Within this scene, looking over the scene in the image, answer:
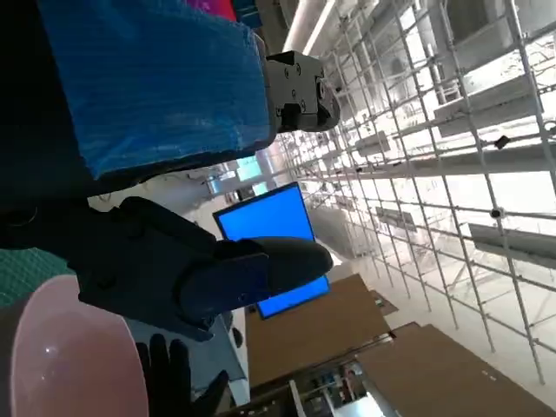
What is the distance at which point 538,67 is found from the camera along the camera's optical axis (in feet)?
7.696

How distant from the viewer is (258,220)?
136.1 cm

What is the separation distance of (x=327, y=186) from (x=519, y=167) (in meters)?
3.526

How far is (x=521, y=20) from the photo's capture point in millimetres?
2359

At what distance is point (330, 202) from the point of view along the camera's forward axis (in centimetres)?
600.7

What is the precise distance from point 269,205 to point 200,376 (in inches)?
25.72

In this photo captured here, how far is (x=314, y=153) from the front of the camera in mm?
6007

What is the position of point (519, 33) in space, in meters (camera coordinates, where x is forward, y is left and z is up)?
(2.367, -1.697, 1.243)

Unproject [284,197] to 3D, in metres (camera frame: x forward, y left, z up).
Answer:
(1.369, -0.030, 0.052)

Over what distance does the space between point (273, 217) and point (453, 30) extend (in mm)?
2693

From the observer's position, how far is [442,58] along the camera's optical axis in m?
3.116

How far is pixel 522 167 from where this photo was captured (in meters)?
2.610

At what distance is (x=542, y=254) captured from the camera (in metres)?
2.815

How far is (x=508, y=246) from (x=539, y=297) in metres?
0.497

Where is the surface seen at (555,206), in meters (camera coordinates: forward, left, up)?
(2.564, -2.118, 0.033)

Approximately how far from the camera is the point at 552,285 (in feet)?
9.421
